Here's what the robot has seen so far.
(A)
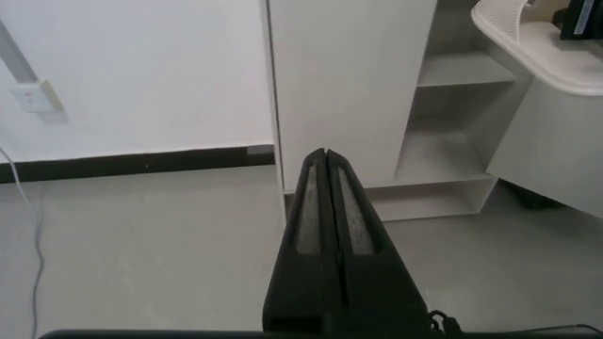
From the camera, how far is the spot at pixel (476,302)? roughly 61.4 centimeters
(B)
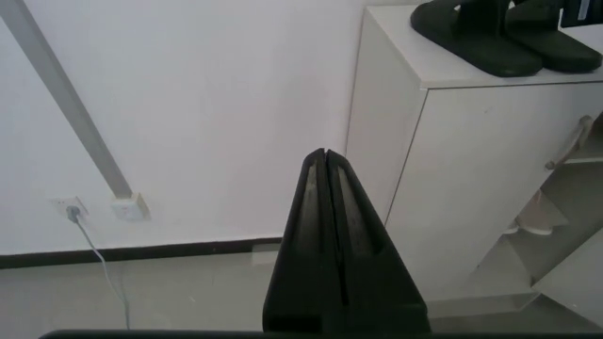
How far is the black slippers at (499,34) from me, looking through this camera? roughly 36.4 centimeters
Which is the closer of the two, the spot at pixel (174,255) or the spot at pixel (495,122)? the spot at pixel (495,122)
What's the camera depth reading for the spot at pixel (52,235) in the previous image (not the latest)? roughly 73.2 centimeters
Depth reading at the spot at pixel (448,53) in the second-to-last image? roughly 66.4 centimeters
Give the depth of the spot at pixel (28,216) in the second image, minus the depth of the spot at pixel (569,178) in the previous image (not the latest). 20.1 centimeters
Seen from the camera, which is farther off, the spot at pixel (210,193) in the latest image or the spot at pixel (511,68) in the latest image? the spot at pixel (210,193) in the latest image
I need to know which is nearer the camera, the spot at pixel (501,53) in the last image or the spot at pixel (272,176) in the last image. the spot at pixel (501,53) in the last image
